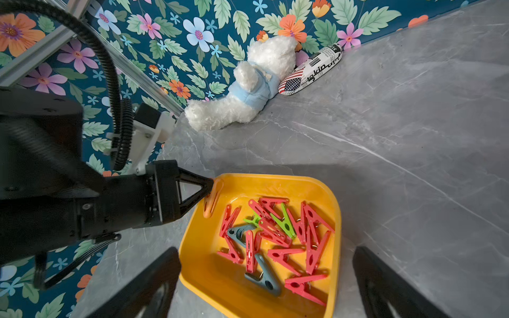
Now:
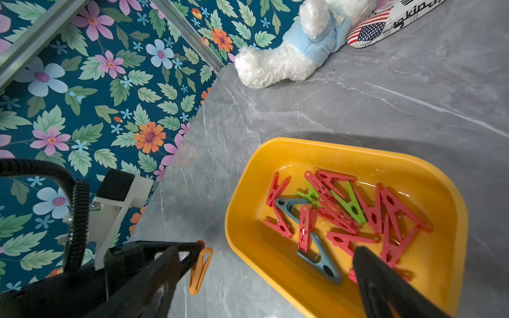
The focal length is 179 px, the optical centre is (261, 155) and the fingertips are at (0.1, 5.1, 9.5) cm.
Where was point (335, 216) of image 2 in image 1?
[272, 235]
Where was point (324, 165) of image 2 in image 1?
[264, 193]
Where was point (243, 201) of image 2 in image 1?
[197, 235]
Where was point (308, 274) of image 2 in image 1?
[254, 293]
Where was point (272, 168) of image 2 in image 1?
[224, 201]
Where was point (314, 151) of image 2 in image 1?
[256, 182]
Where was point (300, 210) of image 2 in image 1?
[246, 235]
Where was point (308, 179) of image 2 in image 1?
[251, 206]
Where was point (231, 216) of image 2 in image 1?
[184, 253]
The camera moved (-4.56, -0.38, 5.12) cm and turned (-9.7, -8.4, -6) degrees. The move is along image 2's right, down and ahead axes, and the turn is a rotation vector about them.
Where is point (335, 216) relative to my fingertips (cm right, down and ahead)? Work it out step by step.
In image 1: (272, 235)
Lens distortion: small
Without the rotation = (272, 235) rotated by (9.7, 8.4, 6) degrees = (291, 204)
Parallax in x = 291 − 335 = -44 px
Pixels from centre = 291 − 261 = 30 px
Depth = (focal length × move right − pixels from centre × move ahead) / parallax = (179 × (-4.56) − 30 × 5.12) / (-44) = (-816.24 − 153.6) / (-44) = -969.84 / (-44) = 22.0 cm
Right of the camera ≈ 9.1 cm
Down from the camera ≈ 7.1 cm
Offset = (right, down, depth) − fingertips = (9.1, 7.1, 22.0) − (0.1, 5.1, 9.5) = (9.0, 2.0, 12.5) cm
Between the fingers? no
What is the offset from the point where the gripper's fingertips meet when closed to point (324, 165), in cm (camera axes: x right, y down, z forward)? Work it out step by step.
In image 1: (264, 193)
Lens distortion: small
Without the rotation = (264, 193) rotated by (9.7, 8.4, 6) degrees = (288, 164)
Parallax in x = 288 − 324 = -36 px
Pixels from centre = 288 − 261 = 27 px
Depth = (focal length × move right − pixels from centre × move ahead) / parallax = (179 × (-4.56) − 27 × 5.12) / (-36) = (-816.24 − 138.24) / (-36) = -954.48 / (-36) = 26.5 cm
Right of the camera = (x − centre x) × depth / focal length = (324 − 261) × 26.5 / 179 = 9.3 cm
Down from the camera = (y − centre y) × depth / focal length = (165 − 155) × 26.5 / 179 = 1.5 cm
Offset = (right, down, depth) − fingertips = (9.3, 1.5, 26.5) − (0.1, 5.1, 9.5) = (9.2, -3.6, 17.0) cm
Between the fingers? no
